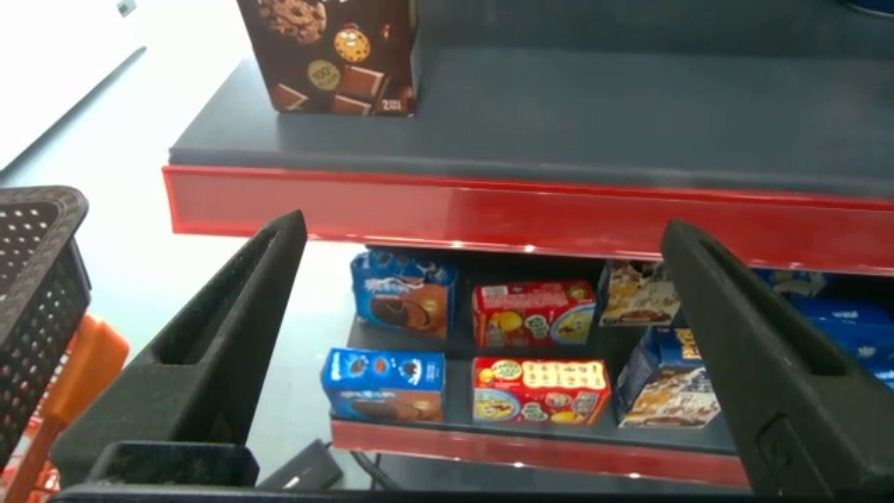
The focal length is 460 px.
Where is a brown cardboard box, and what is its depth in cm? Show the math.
Position in the image: (333, 44)
Opposite edges: (257, 57), (412, 57)
Size in the image = 412 − 257 = 155 px
Actual size ≈ 8.8 cm
Depth = focal length × actual size / size in the image = 460 × 8.8 / 155 = 26.1 cm
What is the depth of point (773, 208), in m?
0.23
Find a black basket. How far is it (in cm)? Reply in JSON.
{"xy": [45, 284], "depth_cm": 27.6}
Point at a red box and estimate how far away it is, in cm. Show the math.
Position in the image: (528, 390)
Opposite edges: (474, 390), (609, 392)
Size in the image = √((609 − 474)² + (392 − 390)²) = 135 px
Actual size ≈ 14.6 cm
Depth = focal length × actual size / size in the image = 460 × 14.6 / 135 = 49.7 cm
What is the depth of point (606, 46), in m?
0.33
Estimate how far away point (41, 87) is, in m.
1.71
